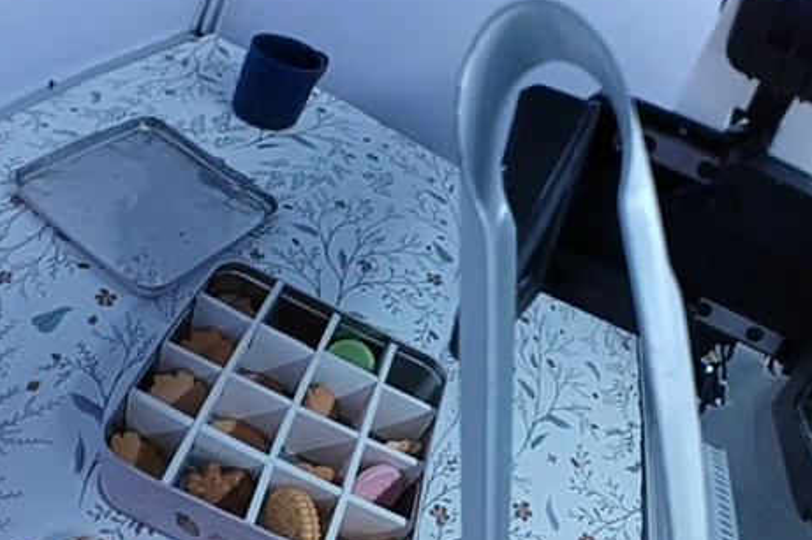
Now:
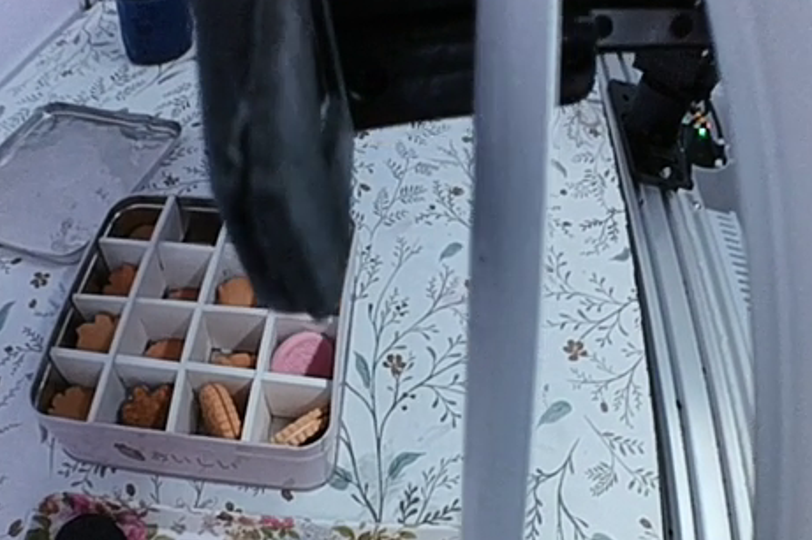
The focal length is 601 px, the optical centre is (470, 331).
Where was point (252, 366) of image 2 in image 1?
[337, 483]
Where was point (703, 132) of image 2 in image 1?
[711, 371]
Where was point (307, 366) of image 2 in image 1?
[377, 496]
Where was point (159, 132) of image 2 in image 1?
[252, 199]
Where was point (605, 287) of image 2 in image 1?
[617, 493]
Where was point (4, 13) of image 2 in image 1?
[133, 2]
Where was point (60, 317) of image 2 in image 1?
[145, 357]
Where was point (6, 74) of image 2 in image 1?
[108, 62]
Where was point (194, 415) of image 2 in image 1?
[263, 511]
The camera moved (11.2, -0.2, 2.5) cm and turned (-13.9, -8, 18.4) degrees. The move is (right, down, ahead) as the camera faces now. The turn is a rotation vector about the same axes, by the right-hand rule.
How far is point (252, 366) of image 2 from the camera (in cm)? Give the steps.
In image 1: (337, 483)
Lens distortion: too large to triangulate
Depth by eye ≈ 32.8 cm
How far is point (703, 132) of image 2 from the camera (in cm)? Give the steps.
In image 1: (711, 371)
Lens distortion: too large to triangulate
Depth by eye ≈ 65.9 cm
